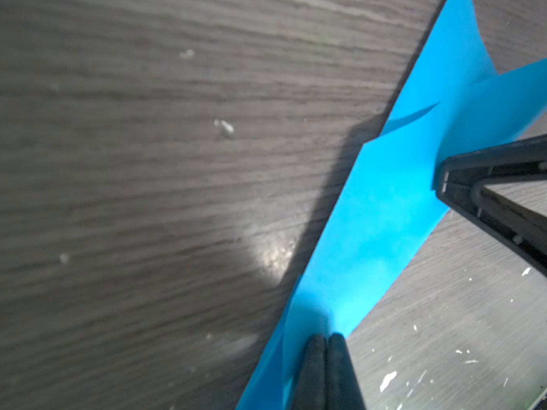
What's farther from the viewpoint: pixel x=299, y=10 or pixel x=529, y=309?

Pixel x=529, y=309

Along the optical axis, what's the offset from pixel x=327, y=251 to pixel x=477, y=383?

About 9.3 cm

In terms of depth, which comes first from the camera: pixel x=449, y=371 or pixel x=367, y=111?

Pixel x=367, y=111

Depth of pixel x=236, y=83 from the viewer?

About 6.3 cm

